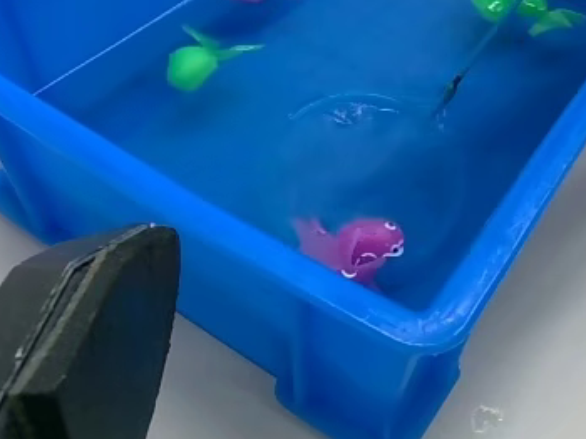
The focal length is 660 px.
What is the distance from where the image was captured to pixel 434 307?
140 millimetres

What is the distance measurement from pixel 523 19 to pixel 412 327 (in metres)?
0.23

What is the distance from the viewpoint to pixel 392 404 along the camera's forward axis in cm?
16.7

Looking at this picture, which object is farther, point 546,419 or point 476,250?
point 546,419

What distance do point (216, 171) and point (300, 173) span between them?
0.03 meters

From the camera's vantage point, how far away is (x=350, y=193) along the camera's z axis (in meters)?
0.24

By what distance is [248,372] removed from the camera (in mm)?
212

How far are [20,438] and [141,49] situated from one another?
0.23 meters

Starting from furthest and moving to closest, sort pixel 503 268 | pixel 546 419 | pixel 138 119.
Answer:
pixel 138 119 > pixel 546 419 > pixel 503 268

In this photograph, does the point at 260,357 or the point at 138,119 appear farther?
the point at 138,119

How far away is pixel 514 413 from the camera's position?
0.20 meters

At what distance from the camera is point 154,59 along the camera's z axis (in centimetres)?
27.9

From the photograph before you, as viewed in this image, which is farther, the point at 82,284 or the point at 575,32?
the point at 575,32

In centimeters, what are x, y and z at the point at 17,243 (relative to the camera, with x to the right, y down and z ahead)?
(-9.7, 0.9, 24.5)

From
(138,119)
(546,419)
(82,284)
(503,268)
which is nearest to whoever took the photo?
(82,284)

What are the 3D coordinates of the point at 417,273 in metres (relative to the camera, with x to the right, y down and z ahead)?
(0.043, 0.018, 0.221)

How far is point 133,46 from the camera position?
0.27 m

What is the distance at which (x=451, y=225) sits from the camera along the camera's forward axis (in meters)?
0.23

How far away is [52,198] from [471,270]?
0.446 ft

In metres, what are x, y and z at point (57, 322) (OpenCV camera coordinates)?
(-0.023, 0.010, 0.067)

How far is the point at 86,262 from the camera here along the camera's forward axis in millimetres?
75

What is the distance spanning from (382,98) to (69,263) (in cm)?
21.5

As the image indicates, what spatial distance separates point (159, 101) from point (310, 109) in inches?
2.35
